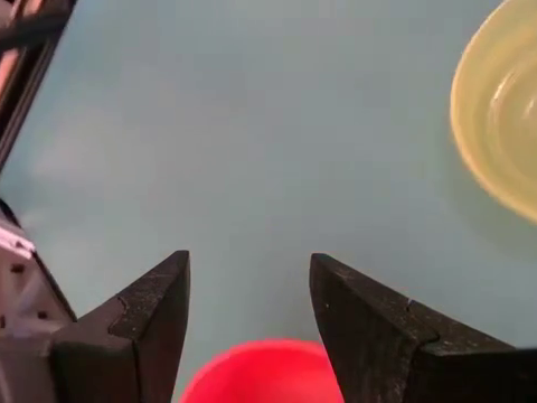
1. If a crop mistakenly cut the part of the yellow-green bowl at [510, 83] out of the photo, which half was removed, right or left?
right
2. Is the yellow-green bowl at [510, 83] neither left of the centre nor in the exact middle of the photo?
yes
